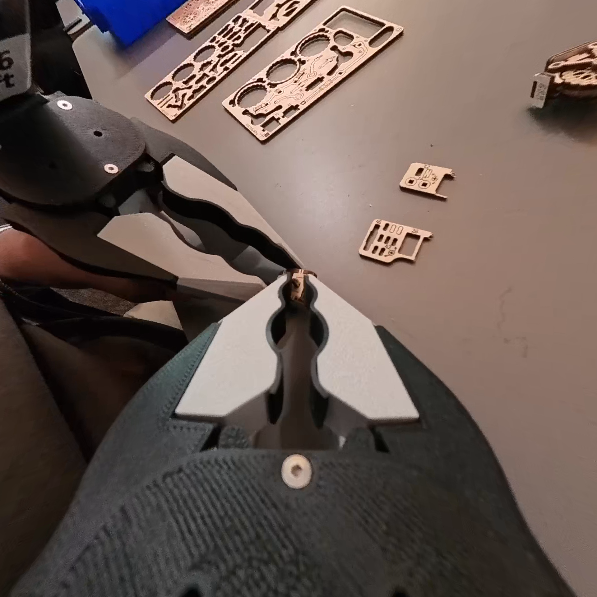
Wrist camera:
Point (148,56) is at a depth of 37.0cm.
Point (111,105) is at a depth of 34.8cm.
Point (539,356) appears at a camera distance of 12.2cm.
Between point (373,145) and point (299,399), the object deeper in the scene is point (373,145).
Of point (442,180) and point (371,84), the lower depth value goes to point (442,180).
